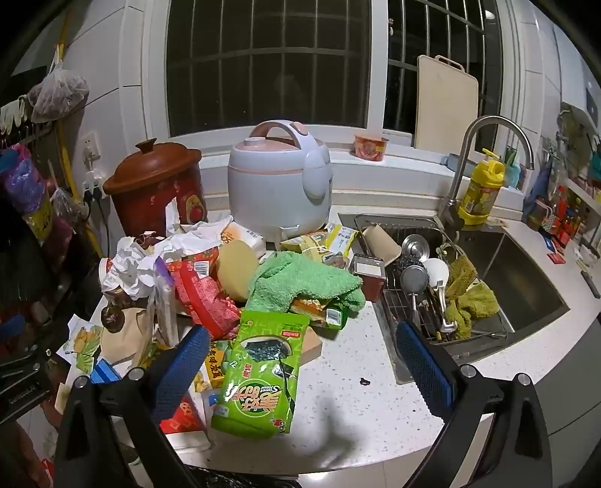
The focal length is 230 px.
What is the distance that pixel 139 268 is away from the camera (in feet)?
0.794

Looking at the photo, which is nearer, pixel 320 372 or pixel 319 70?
pixel 320 372

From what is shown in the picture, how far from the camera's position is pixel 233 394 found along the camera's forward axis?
0.636 feet

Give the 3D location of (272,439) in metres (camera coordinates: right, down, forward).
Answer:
(-0.033, 0.195, 0.196)

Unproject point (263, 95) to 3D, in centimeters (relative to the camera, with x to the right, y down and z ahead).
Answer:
(-11.4, -48.4, 53.9)

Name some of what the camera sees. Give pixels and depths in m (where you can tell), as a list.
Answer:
- green towel (301,282): 0.271 m
- green seaweed packet (263,375): 0.212 m
- dish rack (432,300): 0.442 m
- sink (518,285)

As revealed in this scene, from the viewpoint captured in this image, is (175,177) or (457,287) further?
(457,287)

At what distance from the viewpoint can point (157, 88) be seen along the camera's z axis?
429 millimetres

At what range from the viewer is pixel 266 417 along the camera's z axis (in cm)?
17.9

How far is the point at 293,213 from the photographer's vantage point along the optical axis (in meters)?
0.390

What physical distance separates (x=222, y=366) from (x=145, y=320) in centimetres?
13.7

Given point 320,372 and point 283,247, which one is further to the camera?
point 283,247

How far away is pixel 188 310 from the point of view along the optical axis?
24.8 centimetres

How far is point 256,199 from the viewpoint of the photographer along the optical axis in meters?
0.375

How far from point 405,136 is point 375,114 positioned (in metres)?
0.171

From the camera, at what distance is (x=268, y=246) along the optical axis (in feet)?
1.497

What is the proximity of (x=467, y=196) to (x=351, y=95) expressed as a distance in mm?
463

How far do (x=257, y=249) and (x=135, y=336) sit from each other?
10.14 inches
